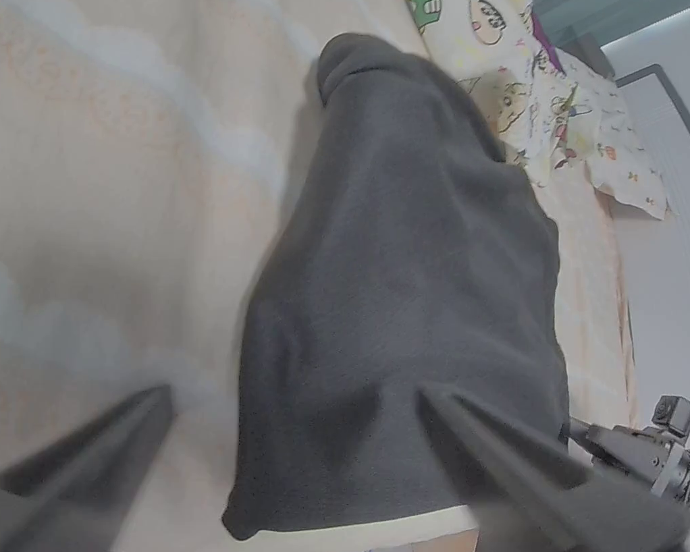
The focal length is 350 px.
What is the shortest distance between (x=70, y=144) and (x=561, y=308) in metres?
0.45

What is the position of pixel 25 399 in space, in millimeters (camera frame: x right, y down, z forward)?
(-69, 31, 58)

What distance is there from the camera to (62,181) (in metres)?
0.07

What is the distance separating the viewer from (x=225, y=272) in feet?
0.32

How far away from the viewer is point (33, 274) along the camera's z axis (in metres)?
0.06

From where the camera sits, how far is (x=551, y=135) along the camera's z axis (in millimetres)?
400

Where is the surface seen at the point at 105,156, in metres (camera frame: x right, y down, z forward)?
(-0.062, -0.030, 0.074)

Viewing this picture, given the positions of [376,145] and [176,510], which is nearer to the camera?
[176,510]

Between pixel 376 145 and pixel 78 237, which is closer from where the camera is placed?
pixel 78 237

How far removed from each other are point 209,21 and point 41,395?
132mm

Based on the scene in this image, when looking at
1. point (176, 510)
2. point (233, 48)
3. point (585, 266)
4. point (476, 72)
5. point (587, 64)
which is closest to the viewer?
point (176, 510)

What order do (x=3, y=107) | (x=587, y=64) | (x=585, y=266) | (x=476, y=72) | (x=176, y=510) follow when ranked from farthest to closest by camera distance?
(x=587, y=64)
(x=585, y=266)
(x=476, y=72)
(x=176, y=510)
(x=3, y=107)

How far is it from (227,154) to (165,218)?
3.1 centimetres

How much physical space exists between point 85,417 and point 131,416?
0.01 m

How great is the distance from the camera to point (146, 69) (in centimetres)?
8.3

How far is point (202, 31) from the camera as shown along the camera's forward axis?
98mm

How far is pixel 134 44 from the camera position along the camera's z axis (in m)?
0.08

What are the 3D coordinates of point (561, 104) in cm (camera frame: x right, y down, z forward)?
(29.9, -21.5, 40.0)

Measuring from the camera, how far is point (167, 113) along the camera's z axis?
0.09 meters

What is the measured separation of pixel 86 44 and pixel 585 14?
6.802 feet

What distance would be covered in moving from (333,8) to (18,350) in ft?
0.68

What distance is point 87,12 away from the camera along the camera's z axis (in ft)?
0.22

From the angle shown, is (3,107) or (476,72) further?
(476,72)
